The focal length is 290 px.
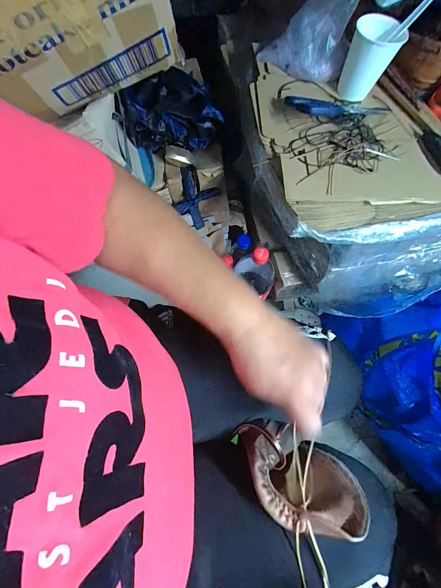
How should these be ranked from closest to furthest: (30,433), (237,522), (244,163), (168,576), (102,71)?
(30,433)
(168,576)
(237,522)
(102,71)
(244,163)

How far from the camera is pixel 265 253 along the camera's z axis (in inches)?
21.43

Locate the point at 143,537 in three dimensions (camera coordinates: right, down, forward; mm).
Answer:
(-47, 148, 175)

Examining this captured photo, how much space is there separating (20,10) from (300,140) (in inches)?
13.80

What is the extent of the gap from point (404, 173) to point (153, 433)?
0.466 m

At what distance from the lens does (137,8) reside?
31.4 cm

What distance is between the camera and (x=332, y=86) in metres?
0.482

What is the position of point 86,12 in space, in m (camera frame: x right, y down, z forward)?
(-0.140, -0.295, 0.300)

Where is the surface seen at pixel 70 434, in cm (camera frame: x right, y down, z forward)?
(-7.4, 7.0, 14.3)

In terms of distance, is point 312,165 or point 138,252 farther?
point 312,165

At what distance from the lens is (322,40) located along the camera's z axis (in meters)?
0.432

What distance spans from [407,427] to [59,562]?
2.057ft

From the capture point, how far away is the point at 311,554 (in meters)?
0.270

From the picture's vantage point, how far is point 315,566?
0.268 meters

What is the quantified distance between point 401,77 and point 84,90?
0.485 m

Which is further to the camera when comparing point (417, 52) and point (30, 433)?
point (417, 52)

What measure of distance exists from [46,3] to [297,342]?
406 mm

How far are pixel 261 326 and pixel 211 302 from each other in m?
0.051

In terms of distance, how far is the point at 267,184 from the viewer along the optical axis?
0.437 meters

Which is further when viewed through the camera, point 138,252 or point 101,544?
point 138,252

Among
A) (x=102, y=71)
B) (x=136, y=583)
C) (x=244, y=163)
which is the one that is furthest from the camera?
(x=244, y=163)

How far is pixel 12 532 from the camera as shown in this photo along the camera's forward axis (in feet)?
0.400

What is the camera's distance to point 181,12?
2.029 feet
